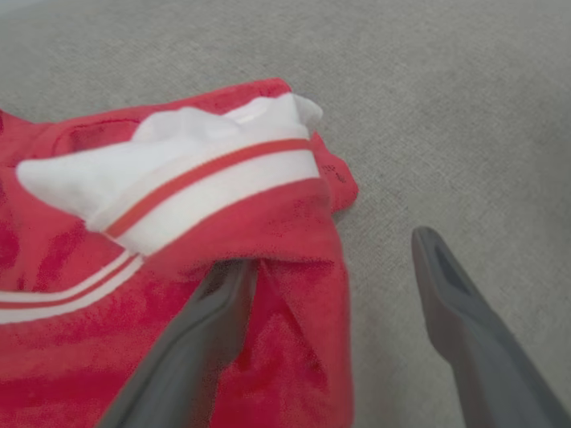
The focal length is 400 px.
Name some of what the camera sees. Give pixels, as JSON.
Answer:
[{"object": "cuff", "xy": [205, 177]}]

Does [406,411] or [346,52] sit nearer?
[406,411]

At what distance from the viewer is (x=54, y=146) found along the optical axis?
18.3 centimetres

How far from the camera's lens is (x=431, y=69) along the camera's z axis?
259 mm

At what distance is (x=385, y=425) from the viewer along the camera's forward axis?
14.5cm

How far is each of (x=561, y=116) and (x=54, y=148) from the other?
0.971 ft

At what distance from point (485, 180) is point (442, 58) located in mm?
113

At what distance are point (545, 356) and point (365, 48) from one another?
0.223 meters

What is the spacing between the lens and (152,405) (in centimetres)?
6.6

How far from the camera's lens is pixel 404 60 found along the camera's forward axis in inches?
10.38

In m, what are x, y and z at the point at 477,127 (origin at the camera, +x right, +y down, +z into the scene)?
(0.119, -0.055, 0.230)

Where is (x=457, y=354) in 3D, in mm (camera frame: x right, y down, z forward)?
(32, 27, 70)

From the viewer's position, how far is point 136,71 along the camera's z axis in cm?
25.4

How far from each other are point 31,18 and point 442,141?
1.007 feet

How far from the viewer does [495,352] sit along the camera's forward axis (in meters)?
0.062

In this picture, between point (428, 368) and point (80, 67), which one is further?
point (80, 67)

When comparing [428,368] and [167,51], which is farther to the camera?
[167,51]

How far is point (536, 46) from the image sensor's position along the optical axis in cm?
28.6
